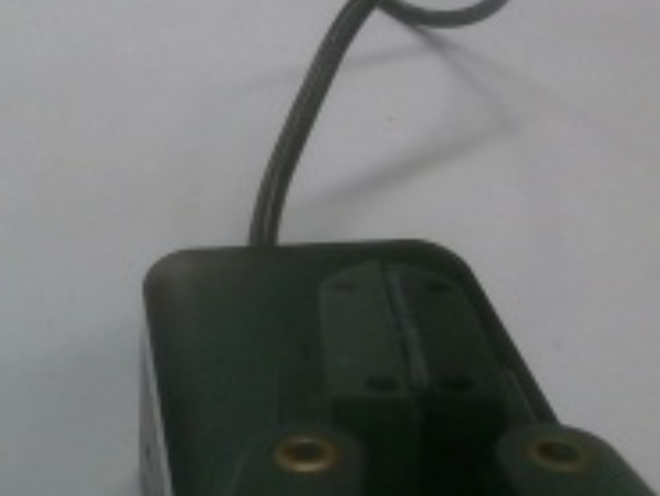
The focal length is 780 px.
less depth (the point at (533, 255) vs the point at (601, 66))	point at (533, 255)
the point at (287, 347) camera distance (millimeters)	111
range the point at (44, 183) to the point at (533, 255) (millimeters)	155
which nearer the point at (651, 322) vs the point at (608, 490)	point at (608, 490)
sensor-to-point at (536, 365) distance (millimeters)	212
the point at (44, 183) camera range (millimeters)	238
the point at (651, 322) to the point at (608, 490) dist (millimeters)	180
